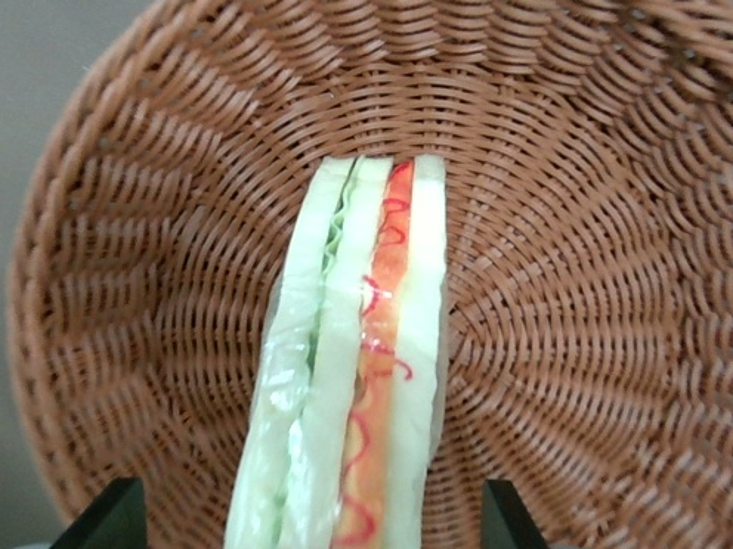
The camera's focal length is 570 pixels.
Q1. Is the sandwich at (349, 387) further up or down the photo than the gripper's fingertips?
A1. up

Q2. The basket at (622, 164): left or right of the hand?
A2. right

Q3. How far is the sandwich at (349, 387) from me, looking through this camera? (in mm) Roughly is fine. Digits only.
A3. 155

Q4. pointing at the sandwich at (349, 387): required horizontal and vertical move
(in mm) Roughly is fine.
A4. 9 right, 31 up

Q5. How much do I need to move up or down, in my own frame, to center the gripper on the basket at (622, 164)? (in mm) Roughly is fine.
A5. 97 up

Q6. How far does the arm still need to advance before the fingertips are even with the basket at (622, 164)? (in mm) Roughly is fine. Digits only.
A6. 78

